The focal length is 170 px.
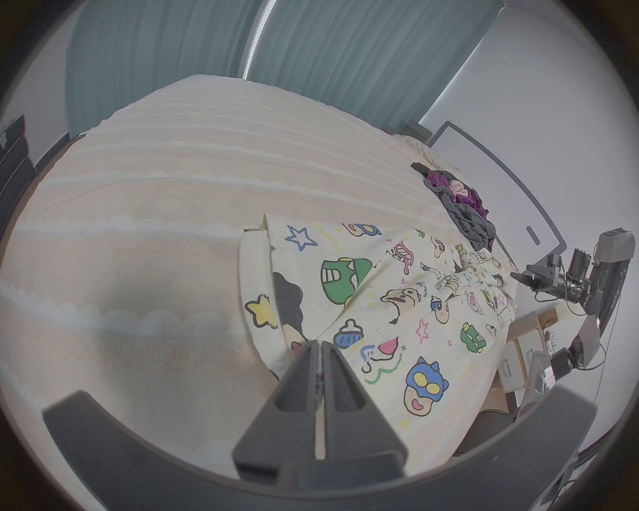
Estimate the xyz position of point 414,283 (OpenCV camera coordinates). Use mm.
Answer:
(93, 28, 153)

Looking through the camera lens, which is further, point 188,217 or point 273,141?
point 273,141

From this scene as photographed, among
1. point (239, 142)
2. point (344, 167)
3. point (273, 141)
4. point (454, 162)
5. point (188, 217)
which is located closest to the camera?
point (188, 217)

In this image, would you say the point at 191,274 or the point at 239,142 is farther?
the point at 239,142

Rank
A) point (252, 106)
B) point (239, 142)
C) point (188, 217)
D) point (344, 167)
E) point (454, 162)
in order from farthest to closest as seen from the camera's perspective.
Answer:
1. point (454, 162)
2. point (252, 106)
3. point (344, 167)
4. point (239, 142)
5. point (188, 217)

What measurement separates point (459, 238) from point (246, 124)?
597mm

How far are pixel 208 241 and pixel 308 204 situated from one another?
0.382 ft

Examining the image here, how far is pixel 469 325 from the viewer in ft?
0.578

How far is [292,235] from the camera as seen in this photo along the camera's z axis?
13.3 cm

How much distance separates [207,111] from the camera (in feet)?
0.853

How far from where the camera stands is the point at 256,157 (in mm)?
213

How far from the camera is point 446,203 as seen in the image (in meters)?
0.520

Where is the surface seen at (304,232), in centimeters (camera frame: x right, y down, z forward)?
(-1.2, -1.9, 14.0)

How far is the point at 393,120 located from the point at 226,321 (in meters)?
2.186

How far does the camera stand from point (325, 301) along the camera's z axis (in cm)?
11.1

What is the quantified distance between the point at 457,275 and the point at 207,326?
0.305 m

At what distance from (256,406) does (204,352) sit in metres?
0.043

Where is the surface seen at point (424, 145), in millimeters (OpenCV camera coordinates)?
(935, -967, 1203)

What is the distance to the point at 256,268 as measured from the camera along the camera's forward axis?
0.369 ft

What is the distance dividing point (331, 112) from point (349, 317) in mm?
1008

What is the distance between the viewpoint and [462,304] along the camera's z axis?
189 millimetres

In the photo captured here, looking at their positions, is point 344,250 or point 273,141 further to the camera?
point 273,141

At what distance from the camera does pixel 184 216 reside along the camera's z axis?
123 mm
